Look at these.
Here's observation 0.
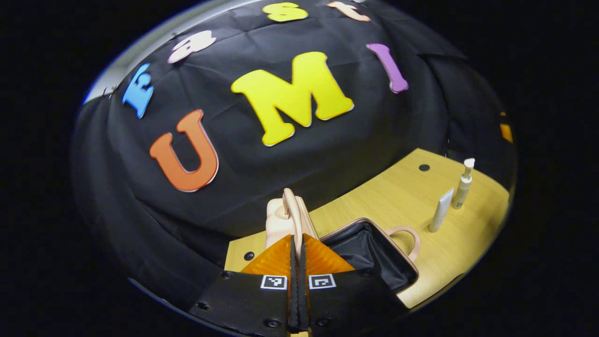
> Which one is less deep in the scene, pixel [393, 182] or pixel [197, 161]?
pixel [197, 161]
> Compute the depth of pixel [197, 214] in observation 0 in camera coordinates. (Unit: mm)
484
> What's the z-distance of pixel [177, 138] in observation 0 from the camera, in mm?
378
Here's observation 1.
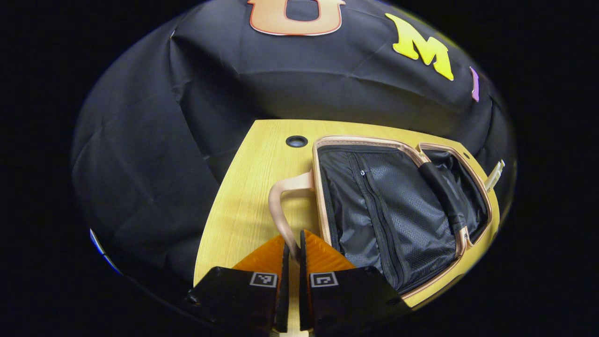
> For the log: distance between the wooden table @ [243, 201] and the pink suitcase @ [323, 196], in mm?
134
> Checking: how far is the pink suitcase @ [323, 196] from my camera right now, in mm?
171
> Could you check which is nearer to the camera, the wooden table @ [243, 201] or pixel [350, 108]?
wooden table @ [243, 201]
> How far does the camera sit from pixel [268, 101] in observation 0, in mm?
394
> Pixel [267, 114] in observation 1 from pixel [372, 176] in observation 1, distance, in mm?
356
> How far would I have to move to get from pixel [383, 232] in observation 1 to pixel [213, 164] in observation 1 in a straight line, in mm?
536
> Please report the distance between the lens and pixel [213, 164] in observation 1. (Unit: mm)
472
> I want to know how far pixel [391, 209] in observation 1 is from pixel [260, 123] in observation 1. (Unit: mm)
399
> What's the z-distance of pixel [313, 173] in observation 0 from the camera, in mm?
506
